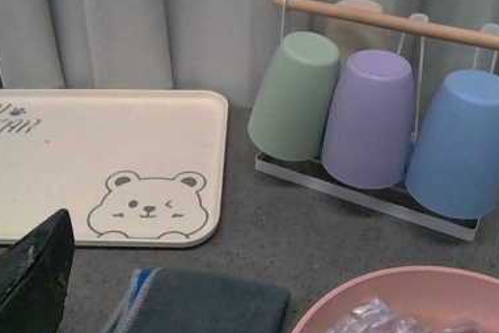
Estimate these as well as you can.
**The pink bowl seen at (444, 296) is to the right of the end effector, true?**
Yep

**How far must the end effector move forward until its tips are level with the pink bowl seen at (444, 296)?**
About 5.8 in

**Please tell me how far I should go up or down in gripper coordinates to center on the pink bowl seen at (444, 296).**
Down by 7.8 in

